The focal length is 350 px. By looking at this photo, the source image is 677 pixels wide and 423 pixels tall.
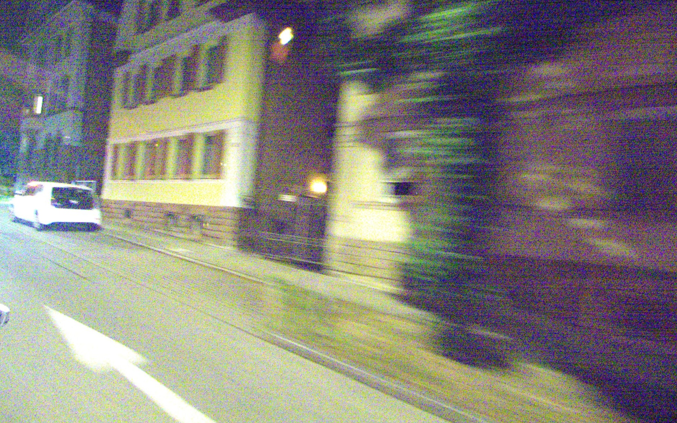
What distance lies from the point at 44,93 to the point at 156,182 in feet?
50.2

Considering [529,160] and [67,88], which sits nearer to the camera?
[529,160]

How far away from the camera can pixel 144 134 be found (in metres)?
14.4

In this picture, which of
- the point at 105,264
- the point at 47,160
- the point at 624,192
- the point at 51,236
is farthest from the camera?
the point at 47,160

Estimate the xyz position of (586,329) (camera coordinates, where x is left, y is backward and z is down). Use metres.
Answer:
(-3.98, -5.56, 1.83)

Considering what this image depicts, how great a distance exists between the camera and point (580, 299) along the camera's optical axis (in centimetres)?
561

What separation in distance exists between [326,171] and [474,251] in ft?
36.5

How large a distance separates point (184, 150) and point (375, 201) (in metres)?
7.91

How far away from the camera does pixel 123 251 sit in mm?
9200

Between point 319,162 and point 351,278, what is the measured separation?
6985mm

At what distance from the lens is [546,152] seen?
6125 mm

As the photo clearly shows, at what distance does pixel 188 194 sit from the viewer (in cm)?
1228

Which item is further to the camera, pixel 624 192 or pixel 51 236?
pixel 51 236

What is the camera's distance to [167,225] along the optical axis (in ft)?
42.7

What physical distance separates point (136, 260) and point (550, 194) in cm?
882

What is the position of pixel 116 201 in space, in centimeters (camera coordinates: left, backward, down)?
(968, -1531, -42)

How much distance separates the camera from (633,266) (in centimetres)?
534

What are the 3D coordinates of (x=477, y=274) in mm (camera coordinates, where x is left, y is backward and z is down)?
(-1494, -3760, 658)

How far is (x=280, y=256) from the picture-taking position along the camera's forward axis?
1081cm

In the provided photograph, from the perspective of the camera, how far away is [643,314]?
538cm

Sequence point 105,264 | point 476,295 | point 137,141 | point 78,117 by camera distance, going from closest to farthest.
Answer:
1. point 476,295
2. point 105,264
3. point 137,141
4. point 78,117

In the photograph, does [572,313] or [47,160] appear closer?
[572,313]

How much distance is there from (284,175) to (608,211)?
30.8ft
